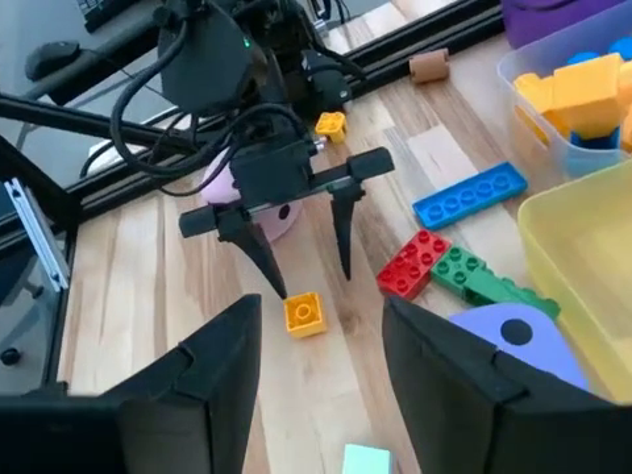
13 inches — is the spot at (x=82, y=63) closer than that to the camera? Answer yes or no.
Answer:
No.
What's the extra depth of the spot at (x=12, y=316) beyond the spot at (x=382, y=395)?
Answer:
Approximately 47.2 inches.
The spot at (x=150, y=181) vs the spot at (x=244, y=104), which is nearer the lens?
Answer:
The spot at (x=244, y=104).
Estimate the distance between the camera and the spot at (x=482, y=237).
Answer:
Approximately 15.4 inches.
depth from camera for the spot at (x=8, y=393)
Answer:
Approximately 59.1 inches.
